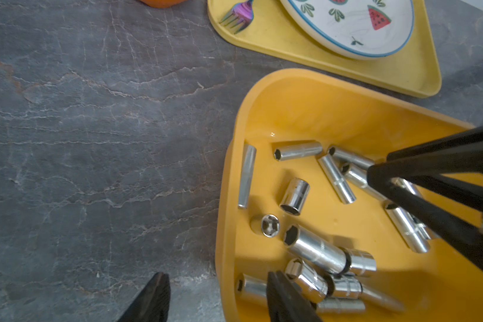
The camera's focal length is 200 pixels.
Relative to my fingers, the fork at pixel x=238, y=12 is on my right.
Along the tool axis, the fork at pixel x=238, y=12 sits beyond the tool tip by 0.182 m.
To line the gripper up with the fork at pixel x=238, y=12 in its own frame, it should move 0.021 m right and 0.129 m up.
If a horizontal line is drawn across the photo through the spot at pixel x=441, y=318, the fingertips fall above it.
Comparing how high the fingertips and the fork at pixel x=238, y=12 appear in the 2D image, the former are lower.
